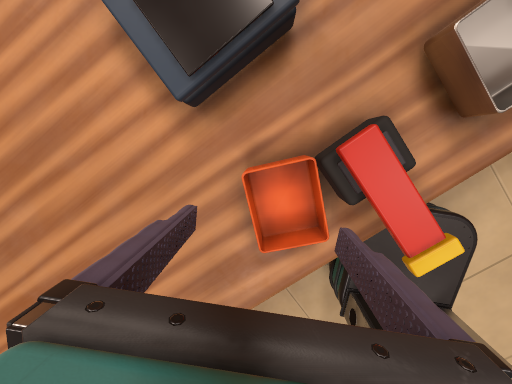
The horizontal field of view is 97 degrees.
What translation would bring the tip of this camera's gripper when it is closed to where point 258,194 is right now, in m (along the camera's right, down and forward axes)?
(-0.006, -0.029, 0.151)

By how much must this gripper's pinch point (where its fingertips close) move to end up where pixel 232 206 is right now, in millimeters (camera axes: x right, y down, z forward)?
(-48, -10, 160)

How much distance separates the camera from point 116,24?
0.317 m

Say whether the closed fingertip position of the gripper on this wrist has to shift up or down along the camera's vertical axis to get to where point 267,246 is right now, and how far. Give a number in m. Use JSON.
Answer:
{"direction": "down", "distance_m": 0.047}

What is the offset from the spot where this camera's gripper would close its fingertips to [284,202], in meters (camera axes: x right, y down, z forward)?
(0.036, -0.017, 0.151)

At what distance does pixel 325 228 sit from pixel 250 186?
127 mm

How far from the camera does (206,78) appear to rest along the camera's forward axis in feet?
0.871

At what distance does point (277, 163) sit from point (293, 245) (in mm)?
118

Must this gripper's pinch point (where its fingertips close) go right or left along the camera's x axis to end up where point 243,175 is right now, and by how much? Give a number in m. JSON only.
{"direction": "left", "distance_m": 0.026}

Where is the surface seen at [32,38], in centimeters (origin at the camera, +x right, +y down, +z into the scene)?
(-32.5, -22.3, 32.7)

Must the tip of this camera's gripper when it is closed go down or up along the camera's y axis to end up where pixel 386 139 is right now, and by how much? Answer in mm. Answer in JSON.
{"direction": "up", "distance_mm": 97}

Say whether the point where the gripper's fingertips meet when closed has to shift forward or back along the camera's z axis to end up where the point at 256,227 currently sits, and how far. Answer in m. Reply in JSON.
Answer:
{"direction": "forward", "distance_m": 0.116}

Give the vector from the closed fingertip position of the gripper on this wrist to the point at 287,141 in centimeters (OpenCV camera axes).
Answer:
(3.8, -11.0, 13.4)

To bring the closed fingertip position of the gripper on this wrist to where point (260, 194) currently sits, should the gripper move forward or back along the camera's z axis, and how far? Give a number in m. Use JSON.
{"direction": "forward", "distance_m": 0.151}

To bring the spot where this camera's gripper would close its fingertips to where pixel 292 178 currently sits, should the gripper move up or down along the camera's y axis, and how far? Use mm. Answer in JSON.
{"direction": "up", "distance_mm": 54}

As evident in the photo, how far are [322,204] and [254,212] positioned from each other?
3.87 inches

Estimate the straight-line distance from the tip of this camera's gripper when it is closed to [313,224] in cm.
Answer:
17.8

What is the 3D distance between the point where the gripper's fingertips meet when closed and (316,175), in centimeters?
12.6

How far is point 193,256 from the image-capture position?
1.274 feet

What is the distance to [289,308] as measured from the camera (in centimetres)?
131.7
